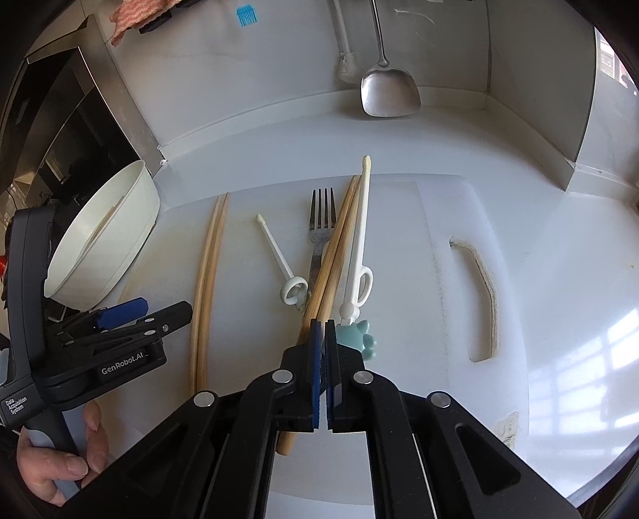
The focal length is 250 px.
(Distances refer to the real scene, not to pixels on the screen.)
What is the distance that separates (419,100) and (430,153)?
13.1cm

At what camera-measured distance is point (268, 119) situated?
414 mm

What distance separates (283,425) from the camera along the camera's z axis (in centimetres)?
6.5

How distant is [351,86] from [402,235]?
35.5 centimetres

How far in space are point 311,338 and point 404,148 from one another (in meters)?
0.28

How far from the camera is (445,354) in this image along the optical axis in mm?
131

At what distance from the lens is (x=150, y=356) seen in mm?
107

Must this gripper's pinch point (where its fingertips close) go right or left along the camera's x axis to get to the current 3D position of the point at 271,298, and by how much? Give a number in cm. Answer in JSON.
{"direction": "left", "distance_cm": 3.8}

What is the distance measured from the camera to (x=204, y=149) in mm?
430

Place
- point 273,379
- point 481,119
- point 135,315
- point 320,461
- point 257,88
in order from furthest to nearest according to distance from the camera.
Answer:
1. point 257,88
2. point 481,119
3. point 135,315
4. point 320,461
5. point 273,379

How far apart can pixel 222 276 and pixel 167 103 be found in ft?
1.57

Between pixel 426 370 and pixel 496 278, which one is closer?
pixel 426 370

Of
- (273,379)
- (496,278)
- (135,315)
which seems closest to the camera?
(273,379)

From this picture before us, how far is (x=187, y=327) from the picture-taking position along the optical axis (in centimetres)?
17.9

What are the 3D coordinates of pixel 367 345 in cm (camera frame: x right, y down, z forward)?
(2.7, 4.2, 13.7)

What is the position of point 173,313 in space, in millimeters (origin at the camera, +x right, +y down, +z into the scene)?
(-106, 29, 151)

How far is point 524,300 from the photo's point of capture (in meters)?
0.14

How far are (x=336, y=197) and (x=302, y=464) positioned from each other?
0.712 feet

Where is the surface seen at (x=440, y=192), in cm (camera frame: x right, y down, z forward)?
(11.3, -7.6, 20.5)

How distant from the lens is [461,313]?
0.14m

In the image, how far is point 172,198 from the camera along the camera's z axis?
1.098 feet

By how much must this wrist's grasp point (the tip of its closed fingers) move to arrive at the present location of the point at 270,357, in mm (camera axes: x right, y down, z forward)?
(-35, 19, 24)

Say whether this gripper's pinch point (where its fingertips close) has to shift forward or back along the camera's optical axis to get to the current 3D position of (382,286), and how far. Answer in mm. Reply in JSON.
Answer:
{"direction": "forward", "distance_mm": 37}

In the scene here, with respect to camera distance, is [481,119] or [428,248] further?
[481,119]

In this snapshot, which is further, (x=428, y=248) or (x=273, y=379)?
(x=428, y=248)

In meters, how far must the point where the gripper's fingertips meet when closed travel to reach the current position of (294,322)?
0.04

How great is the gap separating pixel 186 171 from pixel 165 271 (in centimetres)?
26.6
